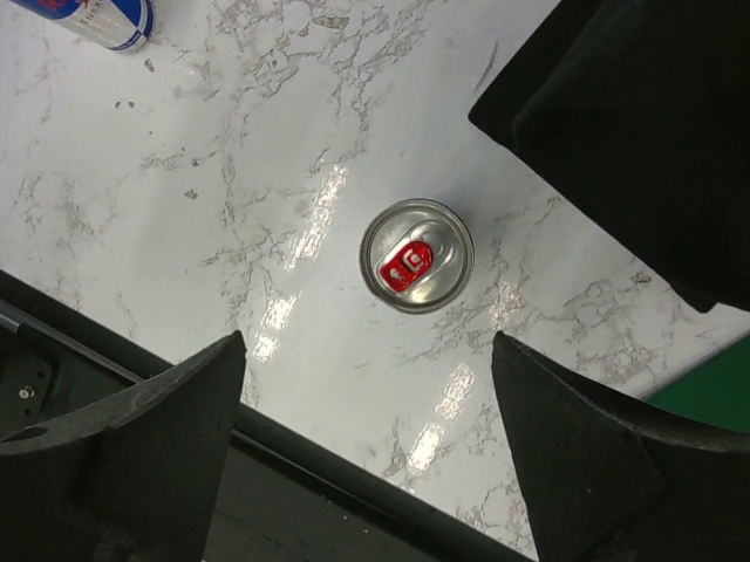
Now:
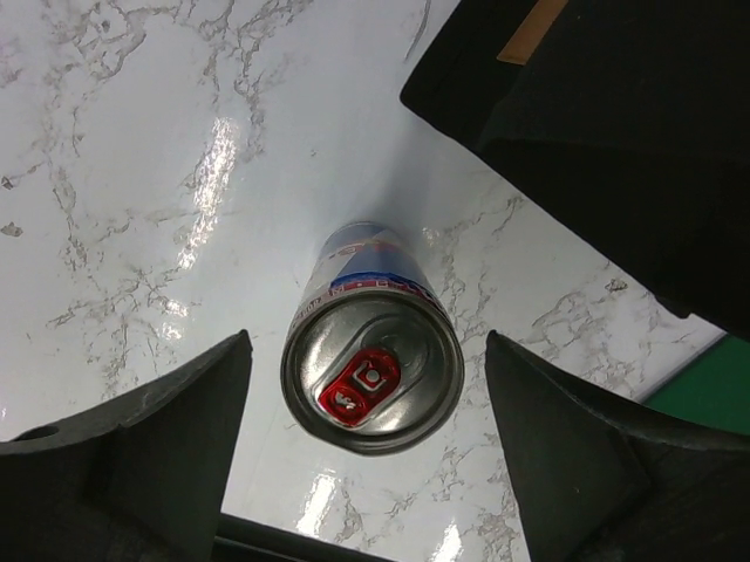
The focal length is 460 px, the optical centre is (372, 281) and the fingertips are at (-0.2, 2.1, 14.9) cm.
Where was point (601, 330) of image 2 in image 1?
[626, 317]
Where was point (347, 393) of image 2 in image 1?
[398, 269]
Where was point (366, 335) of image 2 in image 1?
[416, 232]
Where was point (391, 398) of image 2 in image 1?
[425, 277]
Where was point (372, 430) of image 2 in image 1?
[410, 299]
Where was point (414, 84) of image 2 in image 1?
[479, 108]
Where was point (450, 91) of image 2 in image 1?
[505, 113]
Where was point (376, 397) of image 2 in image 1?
[416, 274]
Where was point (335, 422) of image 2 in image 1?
[388, 289]
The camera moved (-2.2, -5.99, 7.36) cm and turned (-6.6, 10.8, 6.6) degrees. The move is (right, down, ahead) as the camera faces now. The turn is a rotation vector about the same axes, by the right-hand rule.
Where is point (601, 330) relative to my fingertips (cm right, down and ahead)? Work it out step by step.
Match in image 1: (626, 317)
Lens distortion: small
Corrected for the turn = (626, 317) rotated by (6.6, -10.8, -6.6) degrees = (522, 241)
Parallax in y = 241 − 330 = -89 px
Pixels from centre = 241 − 281 = -40 px
Depth = (focal length × move down − pixels from centre × move ahead) ÷ parallax = (460 × (-5.99) − (-40) × 7.36) ÷ (-89) = (-2755.4 − (-294.4)) ÷ (-89) = -2461 ÷ (-89) = 27.7 cm
Right of the camera ≈ 13.9 cm
Down from the camera ≈ 3.0 cm
From the fingertips = (right, down, depth) − fingertips = (13.9, 3.0, 27.7) − (-0.2, 2.1, 14.9) = (14.1, 0.9, 12.8) cm
Between the fingers? no
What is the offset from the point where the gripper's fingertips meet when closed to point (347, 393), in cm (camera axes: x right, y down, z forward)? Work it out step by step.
Match in image 1: (398, 269)
Lens distortion: small
Corrected for the turn = (398, 269) rotated by (6.6, -10.8, -6.6) degrees = (306, 217)
Parallax in y = 217 − 393 = -176 px
Pixels from centre = 217 − 281 = -64 px
Depth = (focal length × move down − pixels from centre × move ahead) ÷ parallax = (460 × (-5.99) − (-64) × 7.36) ÷ (-176) = (-2755.4 − (-471.04)) ÷ (-176) = -2284.36 ÷ (-176) = 13.0 cm
Right of the camera = (x − centre x) × depth ÷ focal length = (347 − 372) × 13.0 ÷ 460 = -0.7 cm
Down from the camera = (y − centre y) × depth ÷ focal length = (393 − 281) × 13.0 ÷ 460 = 3.2 cm
From the fingertips = (right, down, depth) − fingertips = (-0.7, 3.2, 13.0) − (-0.2, 2.1, 14.9) = (-0.5, 1.1, -1.9) cm
Between the fingers? yes
